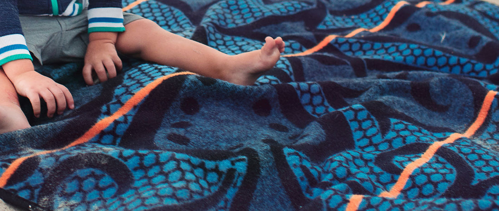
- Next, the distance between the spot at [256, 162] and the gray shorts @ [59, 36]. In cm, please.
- ~44.4 cm
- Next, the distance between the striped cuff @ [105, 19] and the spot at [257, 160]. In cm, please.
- ~42.0 cm
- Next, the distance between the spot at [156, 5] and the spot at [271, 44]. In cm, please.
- ~45.3 cm
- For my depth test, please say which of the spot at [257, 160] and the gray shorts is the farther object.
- the gray shorts
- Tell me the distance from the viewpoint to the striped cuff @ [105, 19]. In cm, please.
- ~111.9 cm
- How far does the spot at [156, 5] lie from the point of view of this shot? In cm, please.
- ~138.2 cm
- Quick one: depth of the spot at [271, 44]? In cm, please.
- ~101.6 cm
